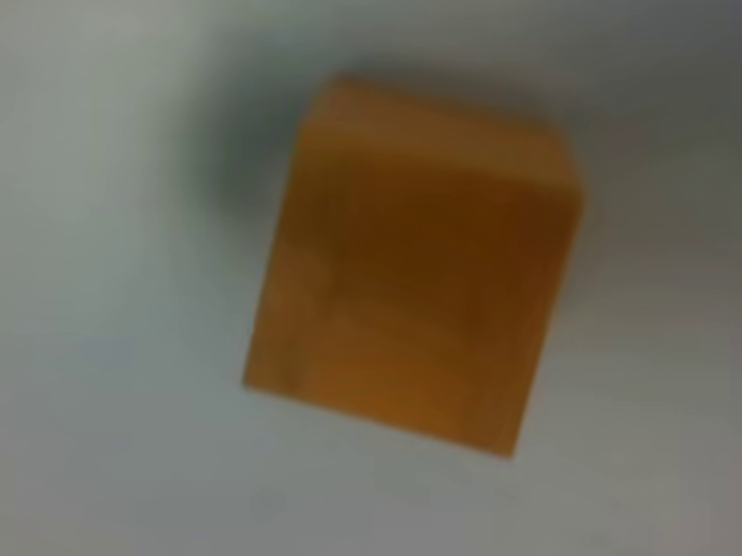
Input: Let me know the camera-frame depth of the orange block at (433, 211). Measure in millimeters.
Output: 149 mm
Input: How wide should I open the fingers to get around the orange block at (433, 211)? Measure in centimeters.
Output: 3.7 cm
